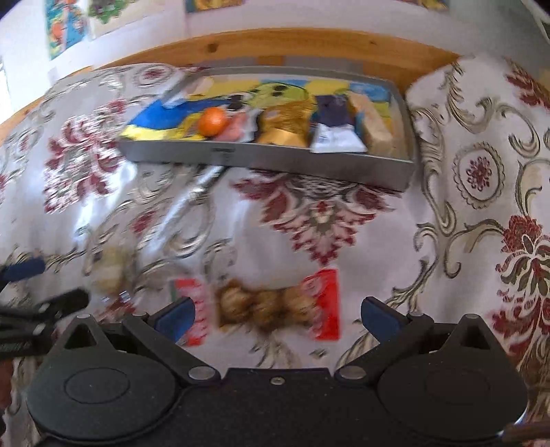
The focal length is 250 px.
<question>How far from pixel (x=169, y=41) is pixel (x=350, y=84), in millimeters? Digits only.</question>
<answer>404</answer>
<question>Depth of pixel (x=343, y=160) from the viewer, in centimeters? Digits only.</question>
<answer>21</answer>
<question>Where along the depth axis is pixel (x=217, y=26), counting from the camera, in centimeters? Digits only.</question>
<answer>38</answer>
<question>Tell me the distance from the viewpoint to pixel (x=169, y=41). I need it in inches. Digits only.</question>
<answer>16</answer>
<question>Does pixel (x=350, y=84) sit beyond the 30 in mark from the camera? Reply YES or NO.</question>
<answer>NO</answer>
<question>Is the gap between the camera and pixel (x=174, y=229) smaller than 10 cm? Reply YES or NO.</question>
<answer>NO</answer>
